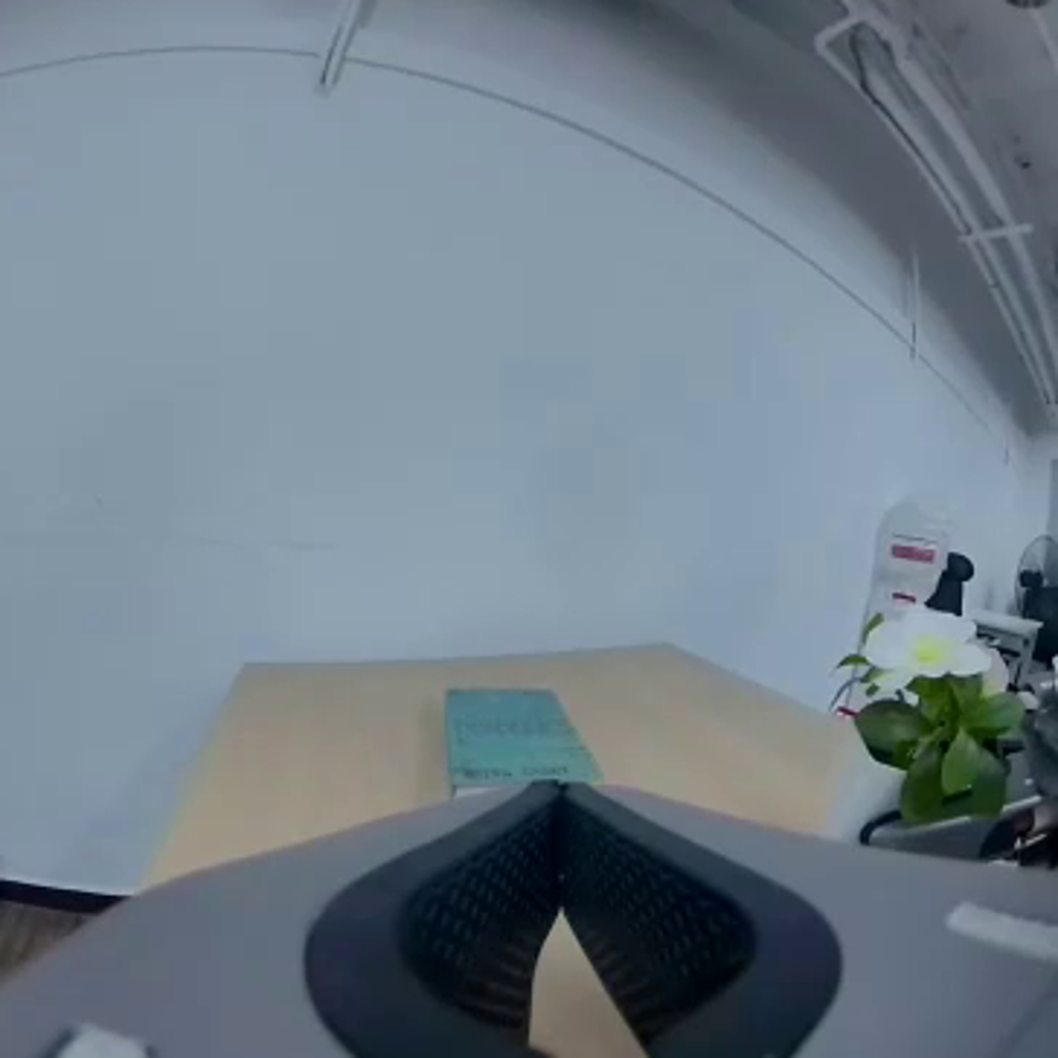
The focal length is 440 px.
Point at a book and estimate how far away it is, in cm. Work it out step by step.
Position in the image: (504, 733)
Endpoints: (446, 743), (577, 731)
Span in the image = sqrt((577 - 446)^2 + (743 - 731)^2) = 132 px
Actual span: about 16.6 cm
Distance = focal length * actual span / span in the image = 440 * 16.6 / 132 = 55.3 cm
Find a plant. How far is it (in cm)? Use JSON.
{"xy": [943, 710], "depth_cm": 18.2}
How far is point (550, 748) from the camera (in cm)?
51.0
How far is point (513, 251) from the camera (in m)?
0.836
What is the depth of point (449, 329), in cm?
82.1
